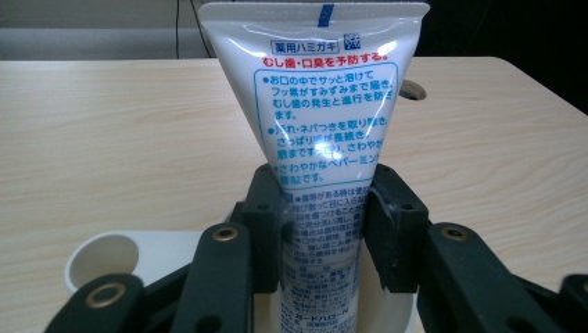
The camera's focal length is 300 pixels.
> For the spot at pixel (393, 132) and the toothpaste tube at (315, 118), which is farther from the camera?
The spot at pixel (393, 132) is farther.
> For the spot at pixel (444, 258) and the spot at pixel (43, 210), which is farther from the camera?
The spot at pixel (43, 210) is farther.
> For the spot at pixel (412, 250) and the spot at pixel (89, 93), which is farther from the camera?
The spot at pixel (89, 93) is farther.
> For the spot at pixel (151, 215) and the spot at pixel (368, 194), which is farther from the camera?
The spot at pixel (151, 215) is farther.
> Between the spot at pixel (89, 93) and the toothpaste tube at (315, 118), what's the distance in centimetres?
Looks like 30.2 centimetres.
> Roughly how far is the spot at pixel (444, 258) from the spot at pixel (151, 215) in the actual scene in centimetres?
Straight line: 20.5 centimetres.
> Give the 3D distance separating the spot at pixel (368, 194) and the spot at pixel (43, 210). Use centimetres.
Straight line: 23.0 centimetres.
